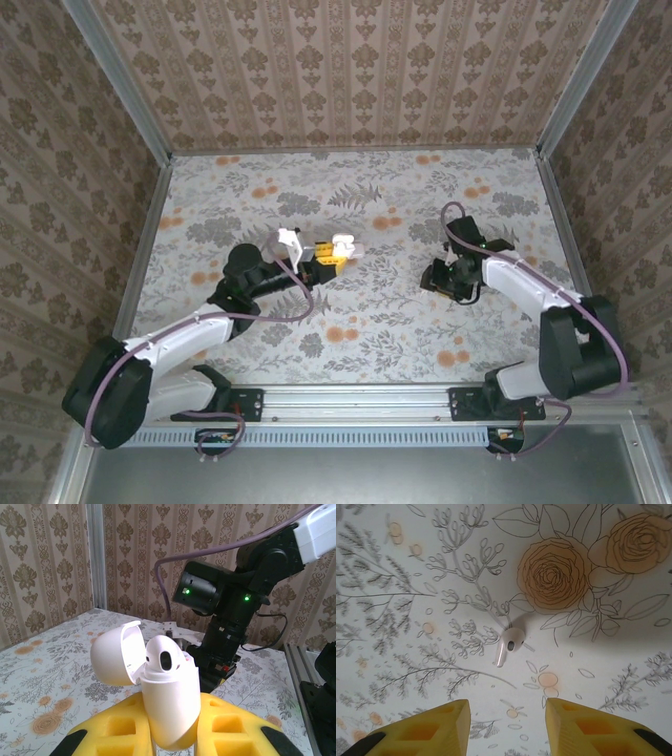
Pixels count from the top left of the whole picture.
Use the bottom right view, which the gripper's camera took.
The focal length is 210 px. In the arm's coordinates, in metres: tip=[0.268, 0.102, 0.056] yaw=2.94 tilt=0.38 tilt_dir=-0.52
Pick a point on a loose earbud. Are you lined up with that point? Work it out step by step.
Loose earbud: pixel (509, 643)
Spot straight below the gripper: (531, 663)
Offset right in the image ≈ -0.012 m
Offset up in the image ≈ 0.017 m
Image right, in the arm's axes = (cos(yaw), sin(yaw)) = (cos(2.94), sin(2.94)) = (-0.980, 0.200)
Image up, in the arm's axes = (-sin(yaw), cos(yaw)) = (-0.200, -0.980)
Move = offset right × image right + offset up × image up = -0.012 × (-0.980, 0.200) + 0.017 × (-0.200, -0.980) = (0.008, -0.019) m
Goal = tip + move = (0.268, 0.102) + (0.008, -0.019) = (0.276, 0.083) m
Distance to move = √(0.008² + (-0.019)²) = 0.021 m
Lined up (within 0.02 m)? 0.021 ≥ 0.02, so no
